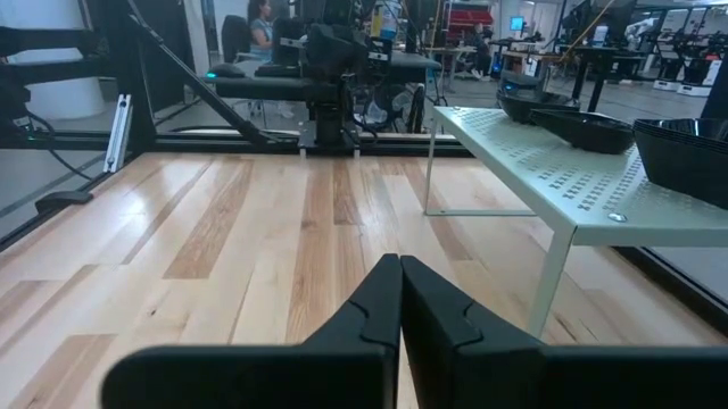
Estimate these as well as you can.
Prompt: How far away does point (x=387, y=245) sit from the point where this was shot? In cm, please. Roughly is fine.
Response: 45 cm

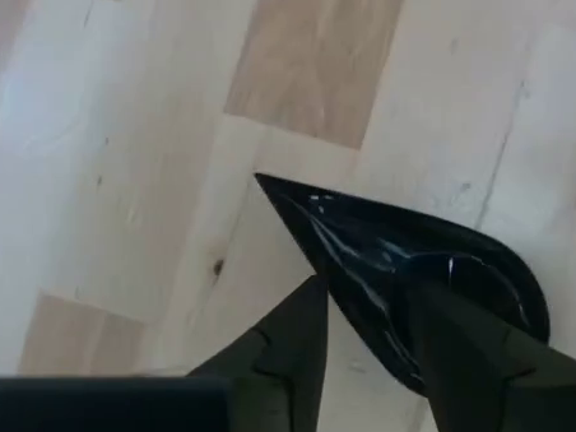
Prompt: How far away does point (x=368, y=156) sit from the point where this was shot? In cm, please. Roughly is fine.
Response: 12 cm

